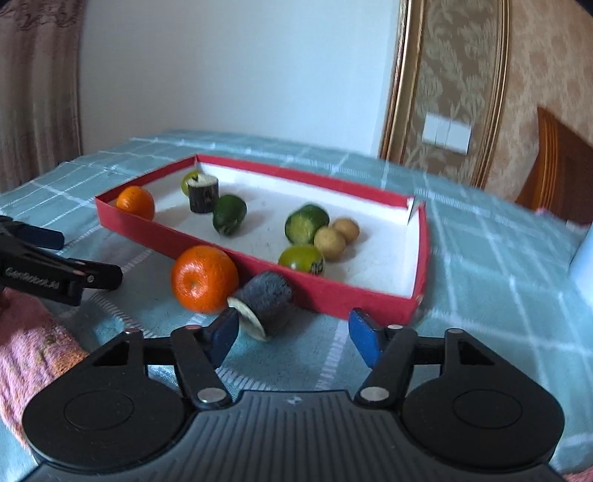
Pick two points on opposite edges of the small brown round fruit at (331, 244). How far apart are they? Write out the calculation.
Physical size ≈ 2.8 cm
Opposite edges: (317, 230), (341, 254)
Size in the image = √((341 - 317)² + (254 - 230)²) = 34 px
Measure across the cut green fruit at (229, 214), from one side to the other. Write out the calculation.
Physical size ≈ 2.8 cm
Opposite edges: (214, 207), (242, 221)
Size in the image = √((242 - 214)² + (221 - 207)²) = 31 px
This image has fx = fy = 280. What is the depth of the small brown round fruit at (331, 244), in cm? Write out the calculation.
Depth = focal length × physical size / size in the image = 280 × 2.8 / 34 = 23.1 cm
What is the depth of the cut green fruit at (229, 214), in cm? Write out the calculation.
Depth = focal length × physical size / size in the image = 280 × 2.8 / 31 = 25.3 cm
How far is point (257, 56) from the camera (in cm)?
72.9
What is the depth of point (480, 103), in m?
0.649
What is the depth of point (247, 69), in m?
0.754
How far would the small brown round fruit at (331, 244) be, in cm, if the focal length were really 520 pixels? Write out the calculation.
Depth = focal length × physical size / size in the image = 520 × 2.8 / 34 = 42.8 cm
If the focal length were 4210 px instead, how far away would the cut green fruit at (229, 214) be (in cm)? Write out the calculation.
Depth = focal length × physical size / size in the image = 4210 × 2.8 / 31 = 380.3 cm
